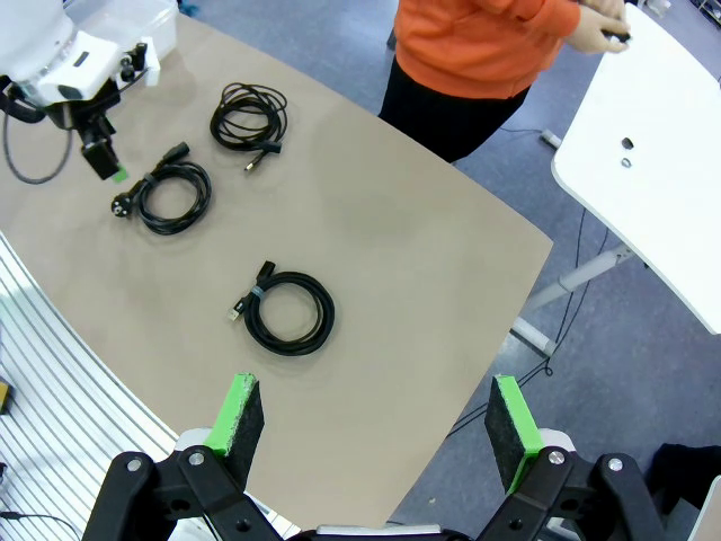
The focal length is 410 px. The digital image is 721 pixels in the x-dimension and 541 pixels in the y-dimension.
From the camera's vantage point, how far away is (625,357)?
5.155 feet

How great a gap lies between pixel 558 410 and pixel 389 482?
4.086ft

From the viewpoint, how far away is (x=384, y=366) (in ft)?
1.833

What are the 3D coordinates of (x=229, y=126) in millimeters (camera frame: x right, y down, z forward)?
(-230, -261, 647)

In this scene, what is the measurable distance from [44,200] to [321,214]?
514 millimetres

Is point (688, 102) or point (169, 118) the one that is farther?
point (688, 102)

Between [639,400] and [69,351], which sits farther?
[639,400]

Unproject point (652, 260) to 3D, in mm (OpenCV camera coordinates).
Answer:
(605, -36, 701)

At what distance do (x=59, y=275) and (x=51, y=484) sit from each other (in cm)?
41.6

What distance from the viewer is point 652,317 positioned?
1.654m

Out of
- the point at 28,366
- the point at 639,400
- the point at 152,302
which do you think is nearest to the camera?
the point at 152,302

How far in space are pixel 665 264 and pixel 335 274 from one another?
69.5 cm

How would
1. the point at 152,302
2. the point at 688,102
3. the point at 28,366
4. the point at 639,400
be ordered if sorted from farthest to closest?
the point at 639,400
the point at 688,102
the point at 28,366
the point at 152,302

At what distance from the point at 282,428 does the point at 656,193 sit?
91.0 cm

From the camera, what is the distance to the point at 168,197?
0.594 m

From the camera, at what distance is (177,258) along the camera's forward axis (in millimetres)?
568

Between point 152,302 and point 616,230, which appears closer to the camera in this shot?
point 152,302

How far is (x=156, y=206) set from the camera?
1.928 feet

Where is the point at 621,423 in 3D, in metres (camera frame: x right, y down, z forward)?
(1.146, 0.642, 1.477)

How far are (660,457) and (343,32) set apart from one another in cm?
270.5

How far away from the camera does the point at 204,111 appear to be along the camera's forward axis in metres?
0.652

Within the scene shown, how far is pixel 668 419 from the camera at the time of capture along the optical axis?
1.506 m

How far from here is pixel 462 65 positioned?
0.654m
